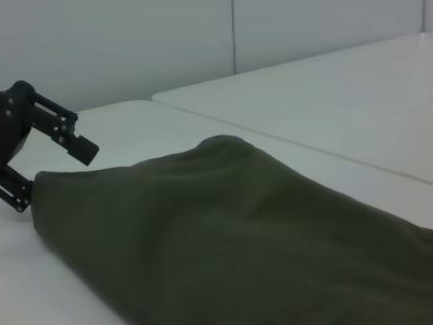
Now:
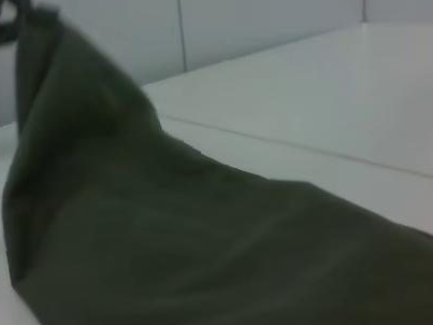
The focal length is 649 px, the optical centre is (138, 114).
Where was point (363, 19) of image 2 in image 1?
[422, 29]
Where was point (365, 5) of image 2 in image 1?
[424, 15]
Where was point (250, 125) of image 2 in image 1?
[299, 134]
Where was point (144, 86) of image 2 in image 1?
[190, 86]
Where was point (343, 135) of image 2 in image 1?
[396, 151]
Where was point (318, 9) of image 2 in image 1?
[374, 16]
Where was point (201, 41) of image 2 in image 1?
[251, 43]
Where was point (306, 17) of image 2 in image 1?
[362, 24]
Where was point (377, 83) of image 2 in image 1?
out of view
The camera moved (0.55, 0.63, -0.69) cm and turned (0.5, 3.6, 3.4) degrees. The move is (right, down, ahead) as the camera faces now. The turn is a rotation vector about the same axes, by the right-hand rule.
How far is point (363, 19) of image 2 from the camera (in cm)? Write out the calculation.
Match in image 1: (422, 29)
Lens distortion: small
Without the rotation = (422, 29) rotated by (-0.5, -3.6, -3.4) degrees = (369, 22)
Parallax in x = 369 − 363 = 6 px, too small to triangulate
Estimated depth ≈ 124.7 cm
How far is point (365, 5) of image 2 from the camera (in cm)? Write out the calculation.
Match in image 1: (424, 15)
Lens distortion: small
Without the rotation = (424, 15) rotated by (-0.5, -3.6, -3.4) degrees = (370, 8)
Parallax in x = 370 − 365 = 5 px, too small to triangulate
Estimated depth ≈ 123.8 cm
